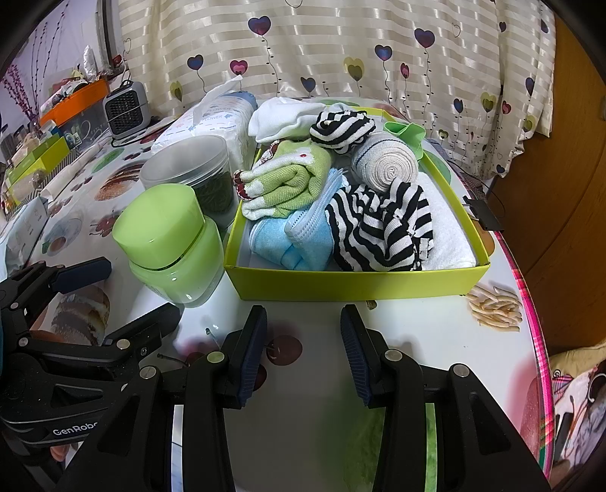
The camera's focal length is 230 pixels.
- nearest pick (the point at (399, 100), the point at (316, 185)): The point at (316, 185)
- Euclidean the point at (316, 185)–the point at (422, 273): 2.8 in
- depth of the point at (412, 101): 20.8 in
